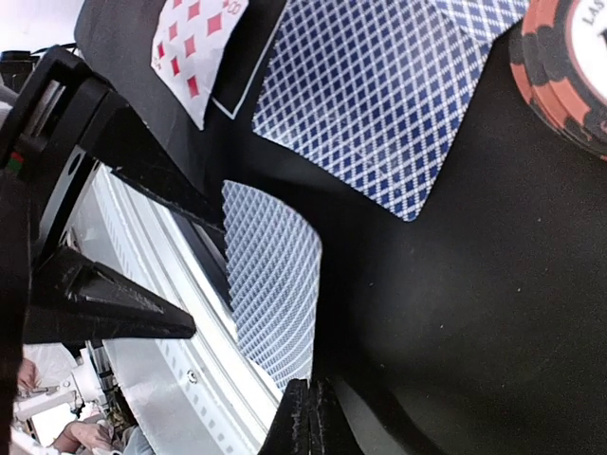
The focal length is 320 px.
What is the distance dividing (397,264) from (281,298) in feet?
0.138

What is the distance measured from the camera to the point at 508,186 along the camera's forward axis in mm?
61

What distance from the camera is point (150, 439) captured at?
1.419 feet

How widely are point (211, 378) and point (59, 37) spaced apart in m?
0.635

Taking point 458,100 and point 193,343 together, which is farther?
point 193,343

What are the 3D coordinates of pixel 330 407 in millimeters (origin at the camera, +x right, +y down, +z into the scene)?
(6, 46, 74)

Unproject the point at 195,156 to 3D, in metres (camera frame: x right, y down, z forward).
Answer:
(-0.052, -0.033, 0.145)

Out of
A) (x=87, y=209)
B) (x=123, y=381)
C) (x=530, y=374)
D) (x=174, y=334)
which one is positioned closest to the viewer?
(x=530, y=374)

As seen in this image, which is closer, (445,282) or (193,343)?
(445,282)

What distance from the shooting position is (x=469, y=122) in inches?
2.53

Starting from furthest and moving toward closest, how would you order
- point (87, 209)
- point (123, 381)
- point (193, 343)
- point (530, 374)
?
point (123, 381) > point (87, 209) > point (193, 343) > point (530, 374)

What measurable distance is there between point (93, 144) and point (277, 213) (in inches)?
2.40

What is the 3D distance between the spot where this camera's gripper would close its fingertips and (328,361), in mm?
15

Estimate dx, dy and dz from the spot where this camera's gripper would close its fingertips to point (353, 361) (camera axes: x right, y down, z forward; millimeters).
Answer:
(14, -8, 5)

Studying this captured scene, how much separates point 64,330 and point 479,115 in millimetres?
141

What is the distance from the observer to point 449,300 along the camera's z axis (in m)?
0.074

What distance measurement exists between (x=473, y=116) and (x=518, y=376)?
6.4cm

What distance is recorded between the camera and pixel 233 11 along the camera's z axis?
0.353 feet

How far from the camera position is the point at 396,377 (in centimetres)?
8.7

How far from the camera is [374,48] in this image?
0.075m

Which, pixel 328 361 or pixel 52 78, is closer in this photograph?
pixel 52 78

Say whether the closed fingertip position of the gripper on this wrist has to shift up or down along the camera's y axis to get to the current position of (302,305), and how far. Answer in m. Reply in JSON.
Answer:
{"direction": "up", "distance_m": 0.027}

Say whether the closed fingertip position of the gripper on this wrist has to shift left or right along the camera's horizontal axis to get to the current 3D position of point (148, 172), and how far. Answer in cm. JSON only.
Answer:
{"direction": "left", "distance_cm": 5.3}

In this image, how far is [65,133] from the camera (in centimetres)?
7.4

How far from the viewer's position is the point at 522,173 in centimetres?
5.8

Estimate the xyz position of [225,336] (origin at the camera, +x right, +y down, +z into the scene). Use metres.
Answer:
(-0.041, 0.057, 0.157)
